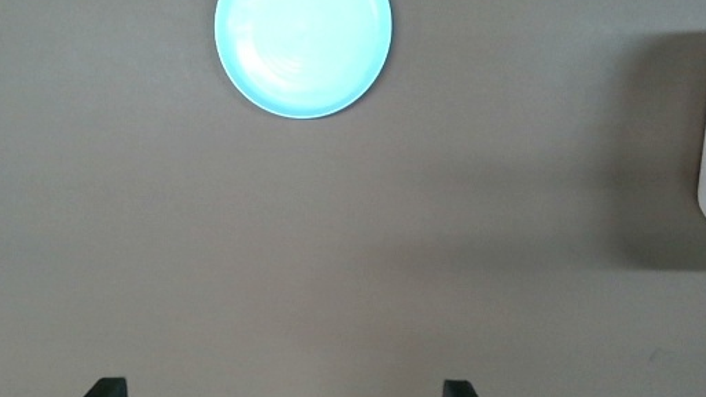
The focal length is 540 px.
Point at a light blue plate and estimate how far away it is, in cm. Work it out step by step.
Position in the image: (303, 8)
Endpoints: (215, 26), (391, 26)
Span in pixels = 391 - 215 = 176 px
Actual span ≈ 18.5 cm
Distance from the camera = focal length × actual span / span in pixels = 540 × 18.5 / 176 = 56.8 cm
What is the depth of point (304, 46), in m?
0.57
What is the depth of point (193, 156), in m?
0.61
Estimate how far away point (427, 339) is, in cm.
63.1
